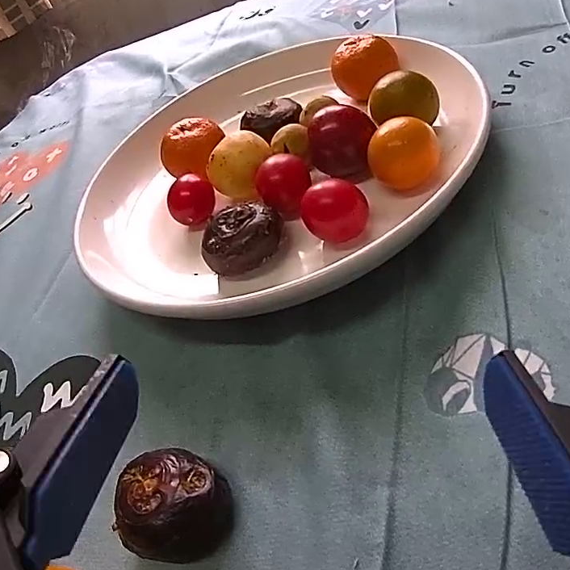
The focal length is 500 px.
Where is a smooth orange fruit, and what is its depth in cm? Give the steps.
Location: (403, 152)
Edge pixels: (383, 183), (425, 122)
Apparent size = sqrt((425 - 383)^2 + (183 - 122)^2) = 74 px
Real size ≈ 3.6 cm
Distance from the camera = focal length * real size / apparent size = 500 * 3.6 / 74 = 24.3 cm
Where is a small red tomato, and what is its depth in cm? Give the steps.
Location: (336, 211)
Edge pixels: (320, 181), (349, 240)
Apparent size = sqrt((349 - 320)^2 + (240 - 181)^2) = 66 px
Real size ≈ 3.0 cm
Distance from the camera = focal length * real size / apparent size = 500 * 3.0 / 66 = 22.7 cm
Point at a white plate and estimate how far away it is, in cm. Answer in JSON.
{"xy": [134, 250], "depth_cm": 28.0}
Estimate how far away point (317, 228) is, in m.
0.227
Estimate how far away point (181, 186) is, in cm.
27.5
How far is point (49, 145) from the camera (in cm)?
46.3
